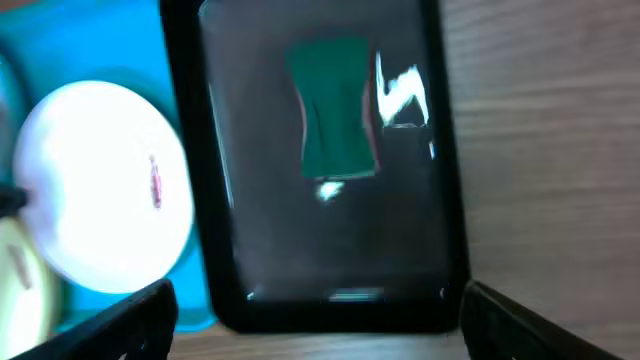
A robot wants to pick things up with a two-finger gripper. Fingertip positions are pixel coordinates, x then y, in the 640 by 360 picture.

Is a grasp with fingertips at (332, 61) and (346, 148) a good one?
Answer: No

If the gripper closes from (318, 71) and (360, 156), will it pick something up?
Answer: No

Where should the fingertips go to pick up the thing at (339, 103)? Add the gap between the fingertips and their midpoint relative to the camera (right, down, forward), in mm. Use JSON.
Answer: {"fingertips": [[294, 118], [388, 109]], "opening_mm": 71, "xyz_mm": [16, -48, 240]}

